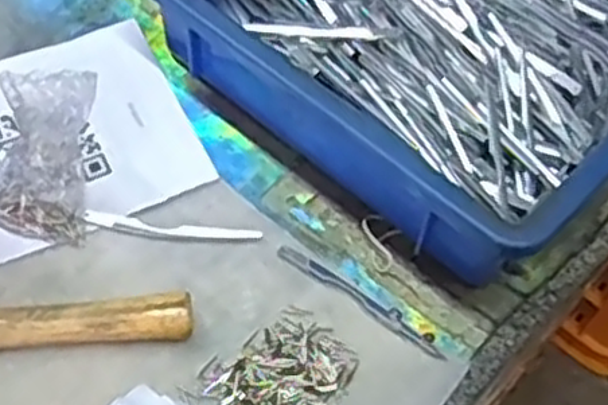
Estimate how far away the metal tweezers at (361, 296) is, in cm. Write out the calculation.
Edges: (280, 247), (444, 355)
True span across the line of sight ≈ 11.0 cm
Apparent span = √((444 − 280)² + (355 − 247)²) = 196 px
Focal length ≈ 890 px
Distance from the camera = focal length × true span / apparent span = 890 × 11.0 / 196 = 49.9 cm
